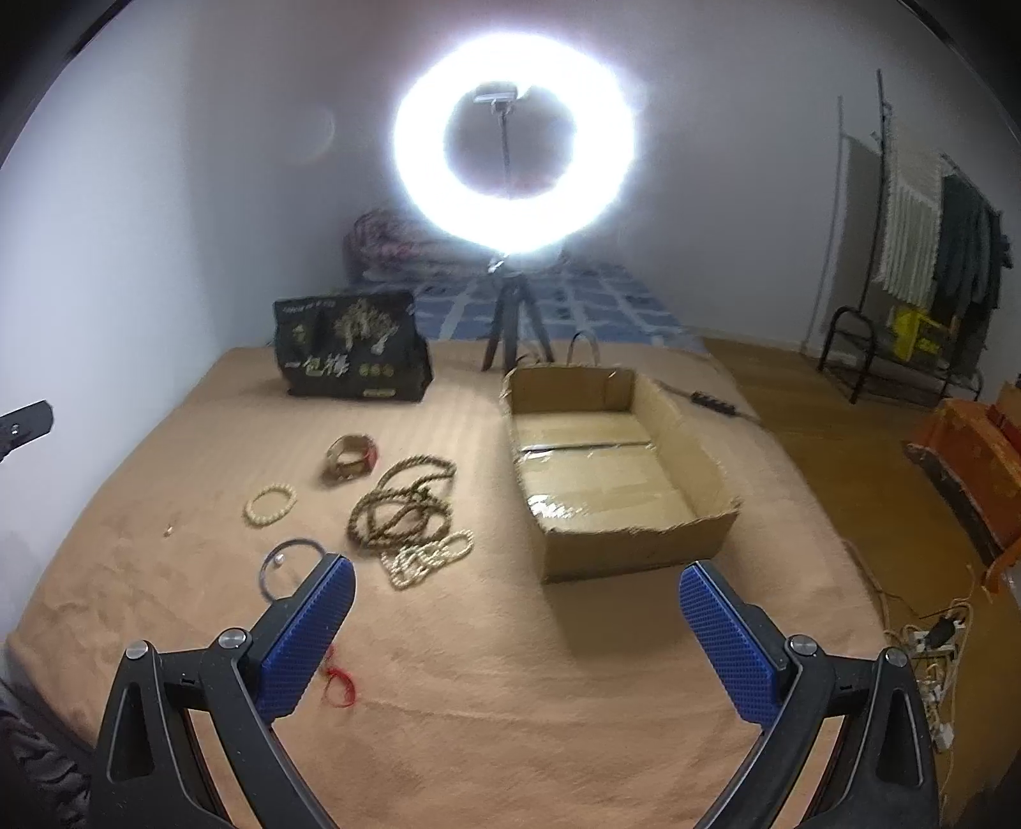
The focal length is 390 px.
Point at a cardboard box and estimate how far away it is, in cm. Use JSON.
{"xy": [622, 490], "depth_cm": 37.5}
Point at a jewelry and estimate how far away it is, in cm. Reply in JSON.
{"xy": [253, 516], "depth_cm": 33.4}
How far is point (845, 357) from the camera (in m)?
1.677
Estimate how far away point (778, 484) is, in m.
0.393
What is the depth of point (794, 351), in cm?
173.7
